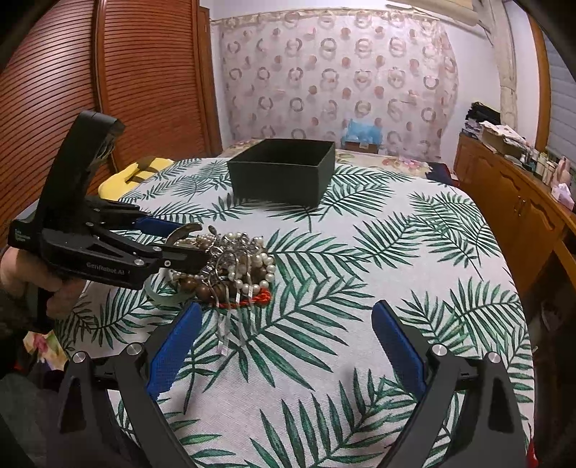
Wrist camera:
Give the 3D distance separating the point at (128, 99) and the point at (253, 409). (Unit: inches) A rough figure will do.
Around 46 in.

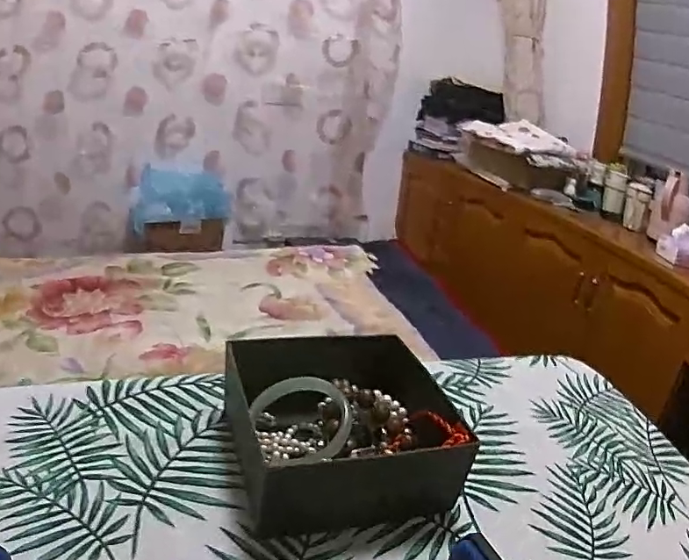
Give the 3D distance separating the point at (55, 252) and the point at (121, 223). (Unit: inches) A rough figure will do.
Around 12 in.

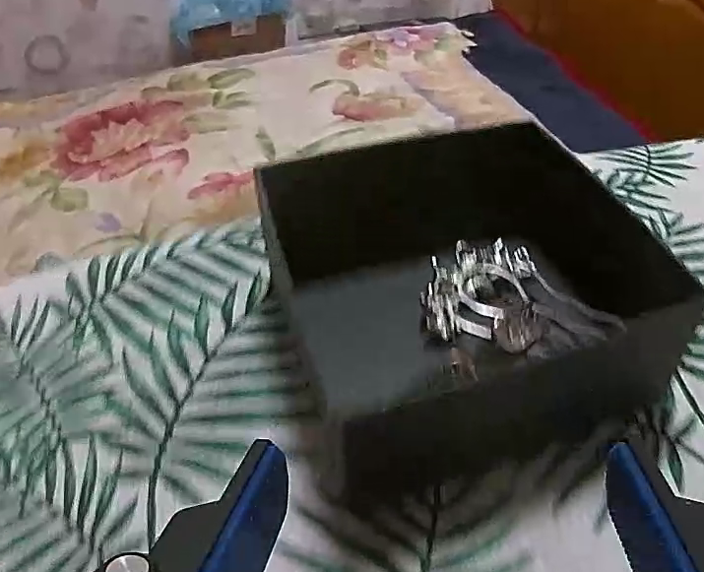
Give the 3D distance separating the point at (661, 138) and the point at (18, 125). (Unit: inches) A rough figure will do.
Around 63 in.

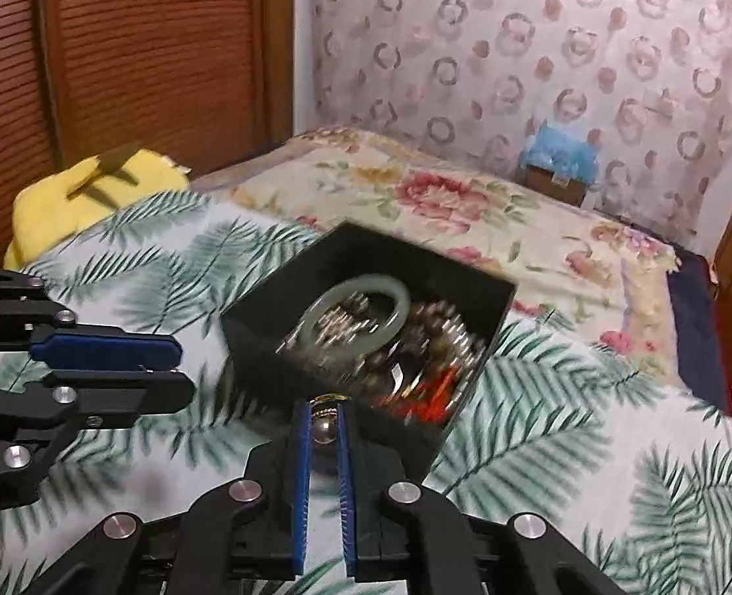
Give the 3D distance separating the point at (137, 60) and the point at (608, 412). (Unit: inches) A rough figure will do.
Around 44 in.

